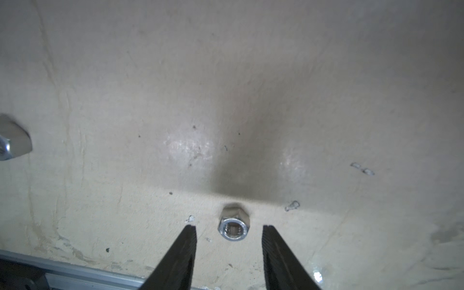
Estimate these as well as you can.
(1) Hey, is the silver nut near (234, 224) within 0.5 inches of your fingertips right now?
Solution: no
